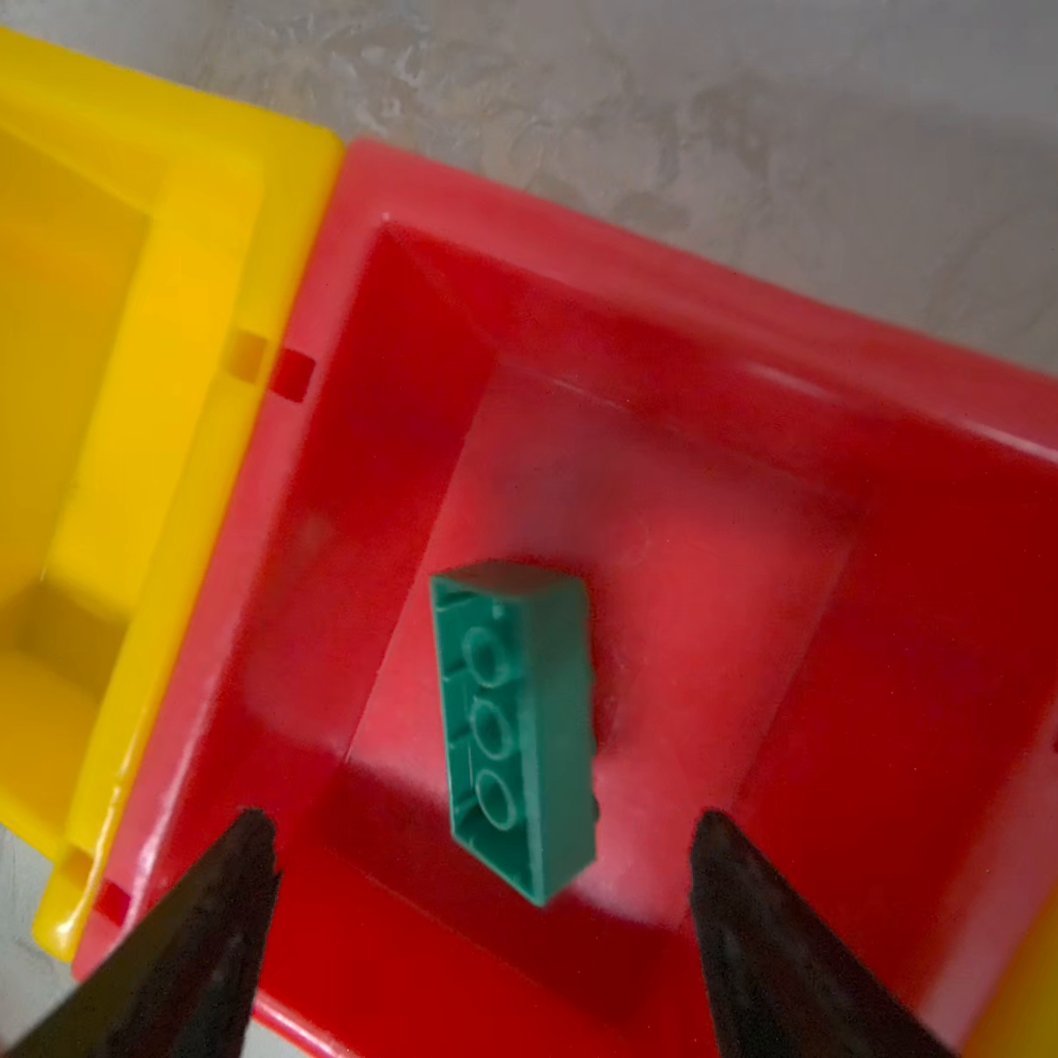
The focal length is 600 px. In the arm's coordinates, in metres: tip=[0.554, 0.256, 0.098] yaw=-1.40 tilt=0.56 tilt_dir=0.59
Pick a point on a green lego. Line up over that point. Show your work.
Green lego: at (517, 724)
Spot straight below the gripper: (516, 780)
Offset right in the image ≈ 0.001 m
Offset up in the image ≈ 0.011 m
Image right, in the arm's axes = (cos(yaw), sin(yaw)) = (cos(-1.40), sin(-1.40)) = (0.170, -0.985)
Image up, in the arm's axes = (-sin(yaw), cos(yaw)) = (0.985, 0.170)
Move = offset right × image right + offset up × image up = 0.001 × (0.170, -0.985) + 0.011 × (0.985, 0.170) = (0.011, 0.001) m
Target = tip + move = (0.554, 0.256) + (0.011, 0.001) = (0.565, 0.257) m
Length of the move = √(0.011² + 0.001²) = 0.011 m
Lined up to begin with (within 0.02 m)? 0.011 < 0.02, so yes
